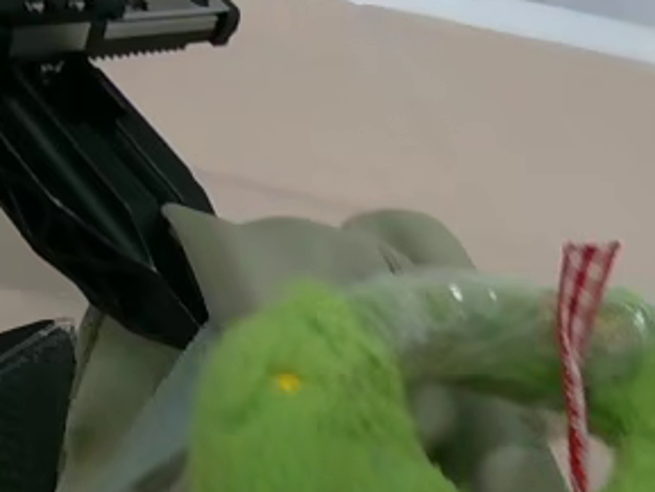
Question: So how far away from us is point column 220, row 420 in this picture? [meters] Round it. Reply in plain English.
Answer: Around 0.12 metres.

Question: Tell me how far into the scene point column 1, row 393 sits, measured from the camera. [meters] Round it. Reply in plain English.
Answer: That's 0.08 metres.

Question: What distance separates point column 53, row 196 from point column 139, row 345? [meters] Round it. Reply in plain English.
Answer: Best guess: 0.03 metres.

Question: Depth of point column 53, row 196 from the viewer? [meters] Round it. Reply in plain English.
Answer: Point column 53, row 196 sits about 0.17 metres away.

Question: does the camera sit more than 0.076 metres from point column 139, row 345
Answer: Yep.

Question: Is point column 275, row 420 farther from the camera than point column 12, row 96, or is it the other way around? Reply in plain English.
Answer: Point column 12, row 96 is further away.

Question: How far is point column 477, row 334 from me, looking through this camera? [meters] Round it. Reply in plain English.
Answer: About 0.13 metres.

